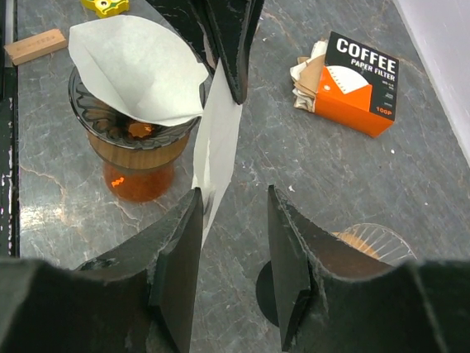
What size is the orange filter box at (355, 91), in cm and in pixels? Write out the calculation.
True span ≈ 13.8 cm
Opposite edges: (343, 124), (373, 49)
Apparent span = √((373 − 343)² + (124 − 49)²) = 81 px
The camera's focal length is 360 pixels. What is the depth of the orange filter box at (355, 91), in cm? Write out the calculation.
Depth = focal length × true span ÷ apparent span = 360 × 13.8 ÷ 81 = 61.3 cm
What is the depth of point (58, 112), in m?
0.474
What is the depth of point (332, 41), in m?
0.577
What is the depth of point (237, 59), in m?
0.170
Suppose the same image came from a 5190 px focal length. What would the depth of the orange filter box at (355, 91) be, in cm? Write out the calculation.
Depth = focal length × true span ÷ apparent span = 5190 × 13.8 ÷ 81 = 884.2 cm
